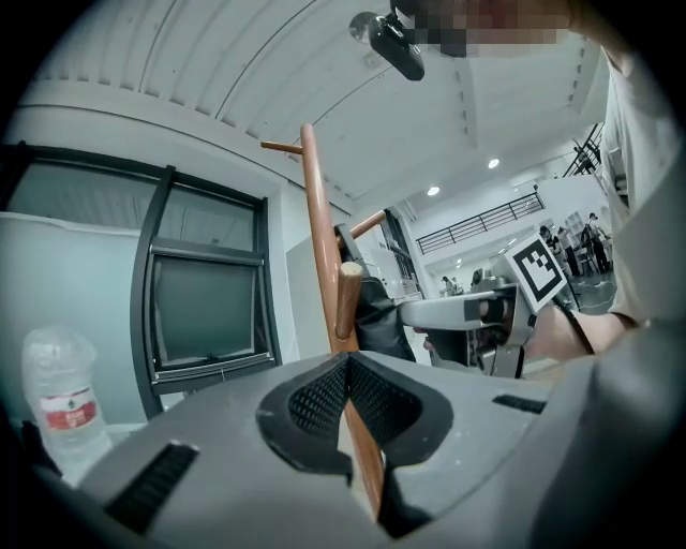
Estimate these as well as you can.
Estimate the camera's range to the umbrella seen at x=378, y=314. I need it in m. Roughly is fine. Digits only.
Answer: 0.2
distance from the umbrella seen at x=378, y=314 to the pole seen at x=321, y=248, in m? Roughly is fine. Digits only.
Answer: 0.1
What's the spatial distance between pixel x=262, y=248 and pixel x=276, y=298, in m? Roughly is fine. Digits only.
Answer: 0.5
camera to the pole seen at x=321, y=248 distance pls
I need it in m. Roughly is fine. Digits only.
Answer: 0.2
